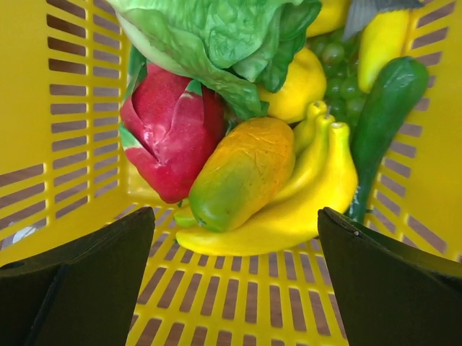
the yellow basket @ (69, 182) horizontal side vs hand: Left.
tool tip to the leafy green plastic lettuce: 10 cm.
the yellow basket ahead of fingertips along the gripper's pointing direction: 7 cm.
